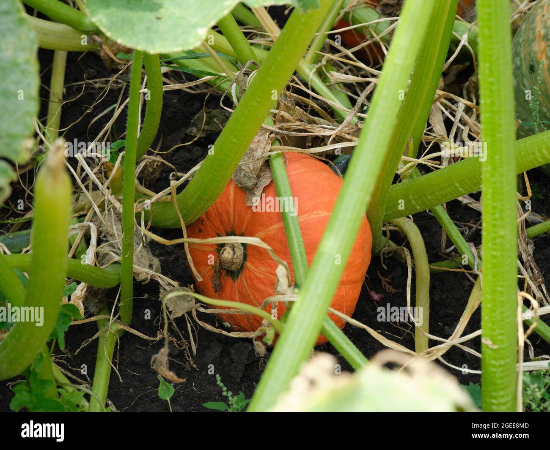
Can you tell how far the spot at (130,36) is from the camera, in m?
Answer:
I'd say 0.690m.
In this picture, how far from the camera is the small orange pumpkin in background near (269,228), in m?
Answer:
It's roughly 0.961m from the lens.
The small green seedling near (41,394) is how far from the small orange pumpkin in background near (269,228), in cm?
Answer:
Approximately 29.7cm.
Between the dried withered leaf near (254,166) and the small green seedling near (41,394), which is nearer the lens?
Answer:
The small green seedling is in front.
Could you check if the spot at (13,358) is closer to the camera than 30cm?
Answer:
nope
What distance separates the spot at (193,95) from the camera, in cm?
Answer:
The spot at (193,95) sits about 127.5cm away.
